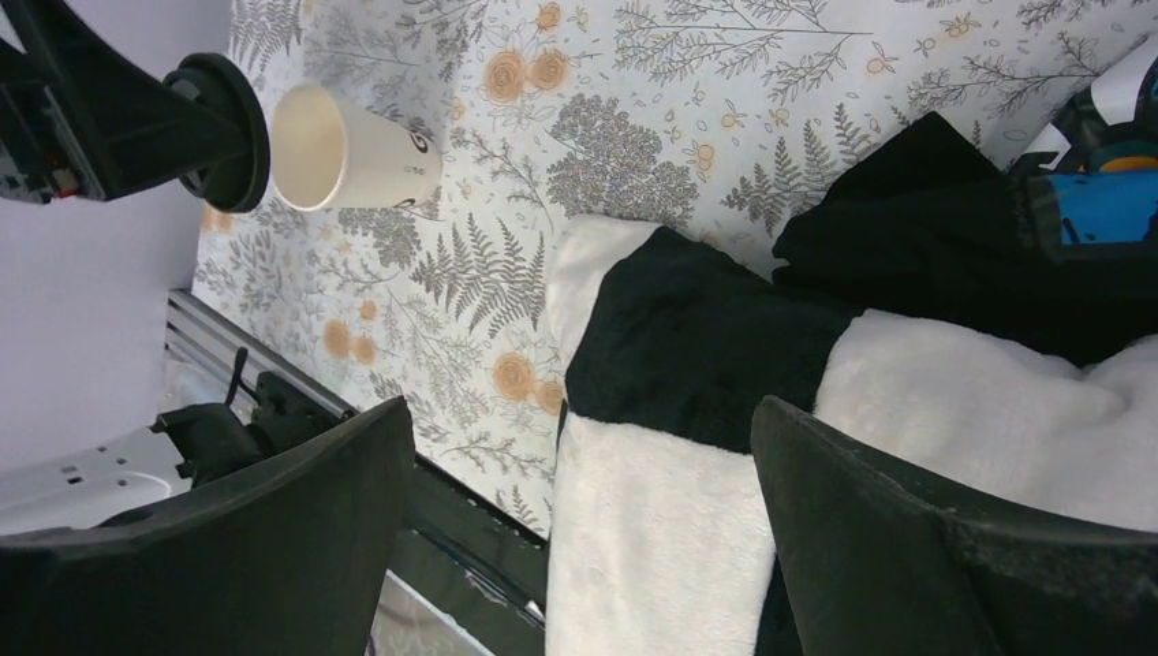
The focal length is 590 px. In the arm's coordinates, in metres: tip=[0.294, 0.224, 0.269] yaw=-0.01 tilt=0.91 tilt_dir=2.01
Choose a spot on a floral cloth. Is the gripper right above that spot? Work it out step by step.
Floral cloth: at (678, 112)
Spot straight below the gripper: (735, 350)
Offset right in the image ≈ -0.074 m
Offset up in the image ≈ 0.146 m
Image right, in the arm's axes = (cos(yaw), sin(yaw)) = (cos(-0.01), sin(-0.01)) = (1.000, -0.010)
Image up, in the arm's axes = (-sin(yaw), cos(yaw)) = (0.010, 1.000)
Move = offset right × image right + offset up × image up = -0.074 × (1.000, -0.010) + 0.146 × (0.010, 1.000) = (-0.073, 0.147) m
Goal = tip + move = (0.294, 0.224) + (-0.073, 0.147) = (0.221, 0.371) m
Distance to move = √((-0.073)² + 0.147²) = 0.164 m
Lined up (within 0.02 m)? 0.164 ≥ 0.02, so no
